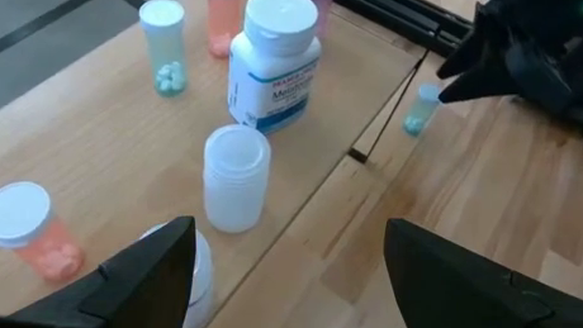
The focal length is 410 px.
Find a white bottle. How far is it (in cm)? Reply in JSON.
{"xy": [276, 44], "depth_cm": 21.9}
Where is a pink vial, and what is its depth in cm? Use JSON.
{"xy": [23, 226], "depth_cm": 16.5}
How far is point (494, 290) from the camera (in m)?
0.067
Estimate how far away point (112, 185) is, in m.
0.248
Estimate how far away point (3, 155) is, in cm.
25.2
